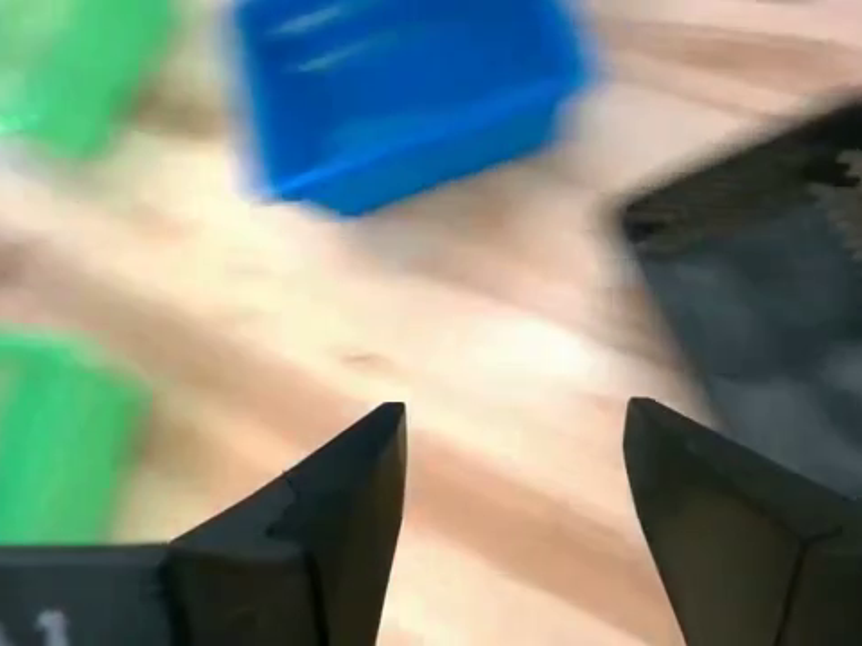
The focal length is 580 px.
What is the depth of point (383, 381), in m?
0.299
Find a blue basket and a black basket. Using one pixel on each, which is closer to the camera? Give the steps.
Blue basket: at (408, 90), depth ≈ 34.4 cm
Black basket: at (846, 314), depth ≈ 23.2 cm
Comparison: 23.2 < 34.4
Answer: black basket
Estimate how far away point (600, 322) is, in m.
0.284
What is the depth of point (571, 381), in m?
0.279
